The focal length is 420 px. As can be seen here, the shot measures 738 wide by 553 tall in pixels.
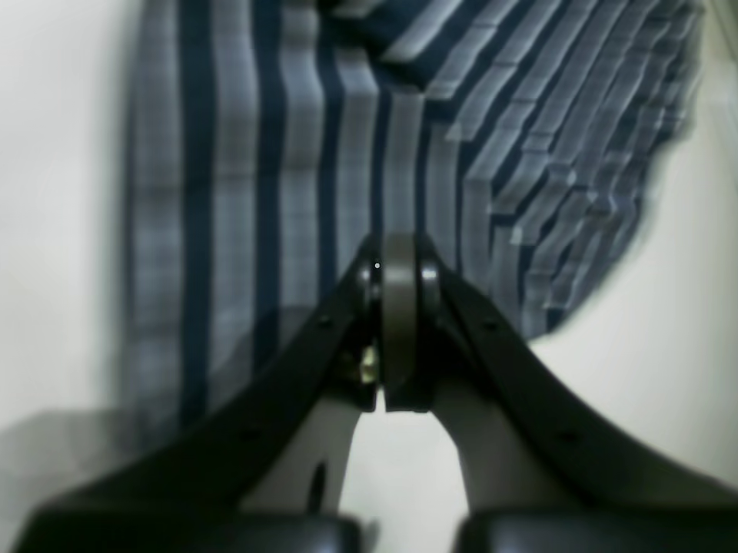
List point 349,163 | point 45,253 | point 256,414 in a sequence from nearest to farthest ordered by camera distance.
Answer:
point 256,414 → point 45,253 → point 349,163

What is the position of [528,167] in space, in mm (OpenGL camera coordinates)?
(104, 71, -265)

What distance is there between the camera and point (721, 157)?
50.4 centimetres

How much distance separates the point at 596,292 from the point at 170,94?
31.1cm

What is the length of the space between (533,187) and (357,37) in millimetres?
144

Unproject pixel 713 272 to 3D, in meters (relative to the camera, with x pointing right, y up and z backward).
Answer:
(0.424, 0.005, -0.482)

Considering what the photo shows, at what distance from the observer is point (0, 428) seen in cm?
12.9

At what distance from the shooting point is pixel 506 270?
255 millimetres

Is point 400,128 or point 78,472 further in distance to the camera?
point 400,128

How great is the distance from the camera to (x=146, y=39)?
0.150 m

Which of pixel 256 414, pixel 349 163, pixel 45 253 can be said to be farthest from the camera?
pixel 349 163

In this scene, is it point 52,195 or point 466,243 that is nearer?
point 52,195

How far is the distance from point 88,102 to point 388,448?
18.3 centimetres

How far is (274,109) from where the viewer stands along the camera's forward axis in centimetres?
16.7

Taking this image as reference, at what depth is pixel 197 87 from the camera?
15.7cm

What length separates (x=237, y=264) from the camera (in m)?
0.165

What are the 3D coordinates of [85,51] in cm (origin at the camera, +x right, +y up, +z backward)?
(-9.1, 7.3, -14.3)

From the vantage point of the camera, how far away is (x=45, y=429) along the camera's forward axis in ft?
0.443

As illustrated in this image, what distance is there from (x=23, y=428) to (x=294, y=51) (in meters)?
0.163

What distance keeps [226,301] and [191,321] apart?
0.045ft

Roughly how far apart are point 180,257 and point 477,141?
0.170m

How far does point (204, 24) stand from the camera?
0.161 metres
